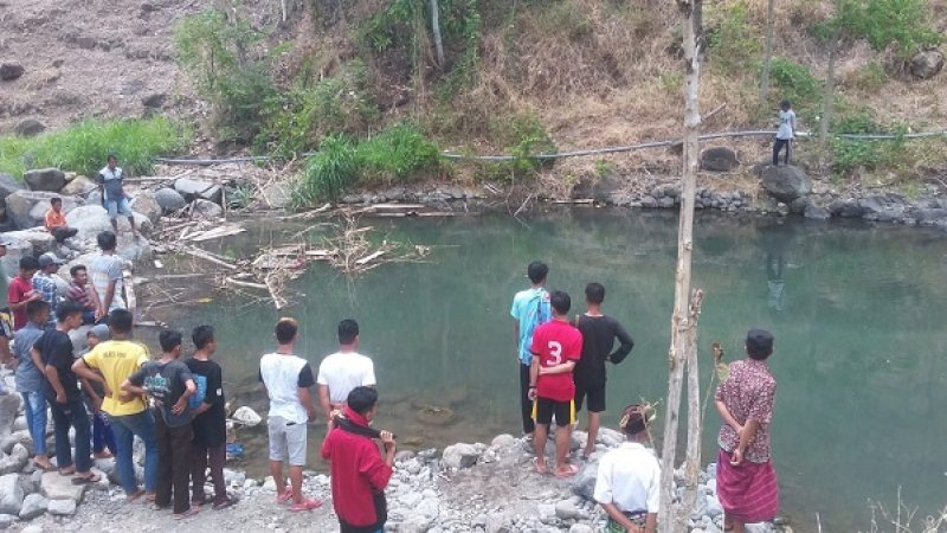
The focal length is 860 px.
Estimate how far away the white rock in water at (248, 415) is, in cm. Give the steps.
Endpoints: (233, 412), (261, 422)
Physical size ≈ 32.5 cm
Size in the image = sqrt((261 - 233)^2 + (422 - 412)^2) = 30 px
Depth = focal length * physical size / size in the image = 860 * 32.5 / 30 = 931.7 cm
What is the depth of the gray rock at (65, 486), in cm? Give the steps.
Endpoints: (40, 484), (84, 487)
Physical size ≈ 36.3 cm
Size in the image = sqrt((84 - 40)^2 + (487 - 484)^2) = 44 px
Depth = focal length * physical size / size in the image = 860 * 36.3 / 44 = 709.5 cm
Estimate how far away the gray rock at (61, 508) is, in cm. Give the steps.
Endpoints: (46, 507), (77, 507)
Physical size ≈ 24.0 cm
Size in the image = 77 - 46 = 31 px
Depth = focal length * physical size / size in the image = 860 * 24.0 / 31 = 665.8 cm
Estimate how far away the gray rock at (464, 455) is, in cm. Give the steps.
Endpoints: (442, 453), (481, 452)
Physical size ≈ 35.5 cm
Size in the image = sqrt((481 - 442)^2 + (453 - 452)^2) = 39 px
Depth = focal length * physical size / size in the image = 860 * 35.5 / 39 = 782.8 cm
